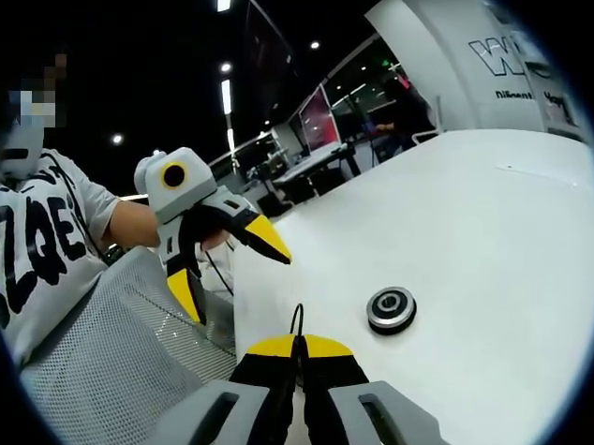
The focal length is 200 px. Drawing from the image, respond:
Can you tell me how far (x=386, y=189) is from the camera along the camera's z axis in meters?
0.413

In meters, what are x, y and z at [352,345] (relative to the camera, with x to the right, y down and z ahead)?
(0.048, 0.104, 0.141)

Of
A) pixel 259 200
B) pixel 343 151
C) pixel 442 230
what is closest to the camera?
pixel 442 230

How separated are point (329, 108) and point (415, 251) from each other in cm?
55.7

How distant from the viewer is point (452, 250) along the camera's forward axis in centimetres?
16.9

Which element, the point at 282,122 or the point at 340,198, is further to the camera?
the point at 282,122

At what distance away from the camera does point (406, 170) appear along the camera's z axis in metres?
0.474

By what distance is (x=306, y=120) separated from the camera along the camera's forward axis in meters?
0.795

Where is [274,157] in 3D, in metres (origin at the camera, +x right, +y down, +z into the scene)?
(-0.388, -1.146, 3.368)

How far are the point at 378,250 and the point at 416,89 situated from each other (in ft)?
7.761

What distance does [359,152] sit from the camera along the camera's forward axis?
1.632 metres

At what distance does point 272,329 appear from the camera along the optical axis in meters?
0.203

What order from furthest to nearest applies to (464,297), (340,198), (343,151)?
(343,151), (340,198), (464,297)

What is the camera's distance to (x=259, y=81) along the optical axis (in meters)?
2.641

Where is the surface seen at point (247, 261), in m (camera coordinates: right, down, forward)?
(-0.109, 0.086, 0.422)

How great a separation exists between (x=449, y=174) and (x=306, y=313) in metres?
0.397

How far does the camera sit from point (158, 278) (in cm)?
22.2

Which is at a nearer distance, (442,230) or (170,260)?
(170,260)

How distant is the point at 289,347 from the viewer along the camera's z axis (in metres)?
0.083

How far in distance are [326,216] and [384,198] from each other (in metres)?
0.134

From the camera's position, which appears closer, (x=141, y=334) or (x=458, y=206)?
(x=141, y=334)

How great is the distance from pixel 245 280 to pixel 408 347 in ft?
0.976

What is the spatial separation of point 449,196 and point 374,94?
141.62 inches
